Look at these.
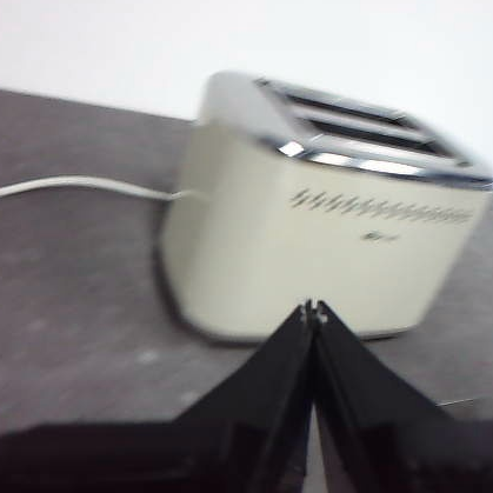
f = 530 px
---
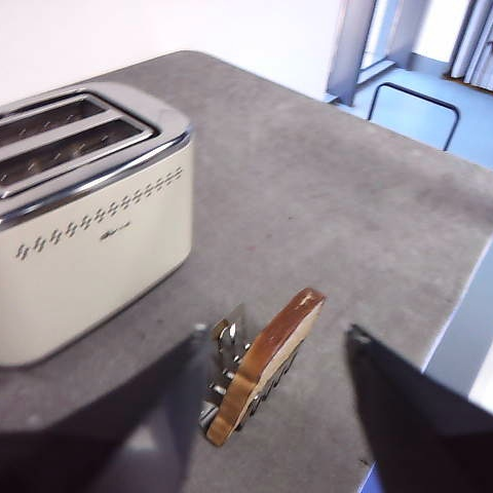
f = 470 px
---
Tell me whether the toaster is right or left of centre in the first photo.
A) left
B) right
B
